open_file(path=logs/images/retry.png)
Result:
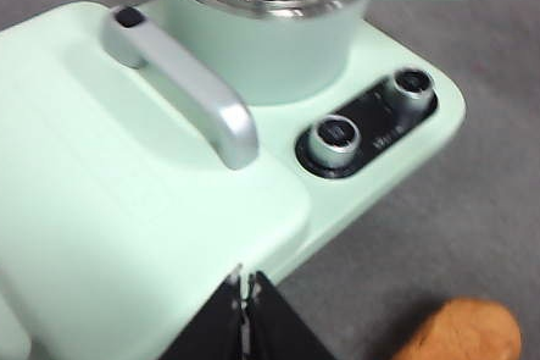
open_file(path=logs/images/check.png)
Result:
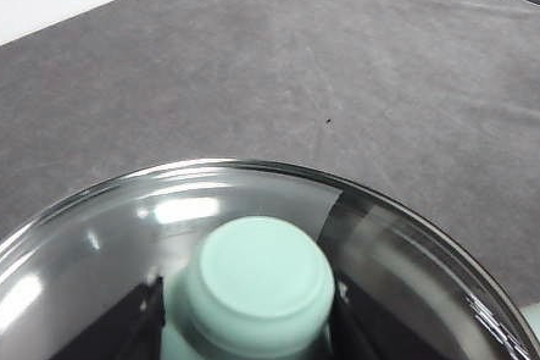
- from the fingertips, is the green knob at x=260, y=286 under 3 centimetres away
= yes
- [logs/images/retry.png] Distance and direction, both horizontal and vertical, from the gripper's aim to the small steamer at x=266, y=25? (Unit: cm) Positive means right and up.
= (+1.2, +2.7)
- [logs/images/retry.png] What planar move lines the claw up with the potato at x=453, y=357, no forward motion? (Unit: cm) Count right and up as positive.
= (+11.7, -14.6)
